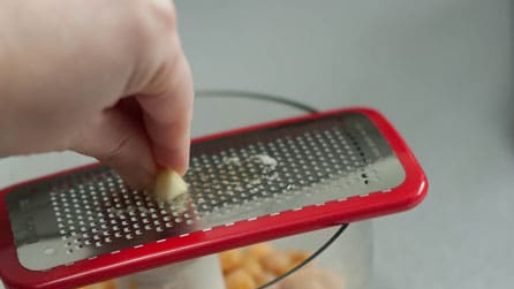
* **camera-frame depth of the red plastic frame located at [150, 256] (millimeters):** 336
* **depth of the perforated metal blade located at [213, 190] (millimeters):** 364
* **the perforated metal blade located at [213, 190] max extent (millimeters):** 110
